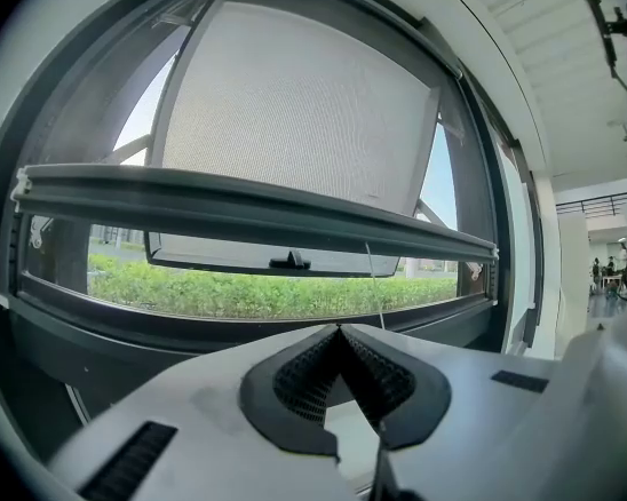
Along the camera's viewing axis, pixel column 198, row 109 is 0.31 metres out.
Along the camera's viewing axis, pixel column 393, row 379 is 0.06 metres out.
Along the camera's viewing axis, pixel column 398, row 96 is 0.42 metres out.
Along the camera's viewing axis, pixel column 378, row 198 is 0.52 metres out.
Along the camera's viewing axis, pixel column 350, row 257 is 0.56 metres out.
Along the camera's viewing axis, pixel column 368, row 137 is 0.45 metres out.
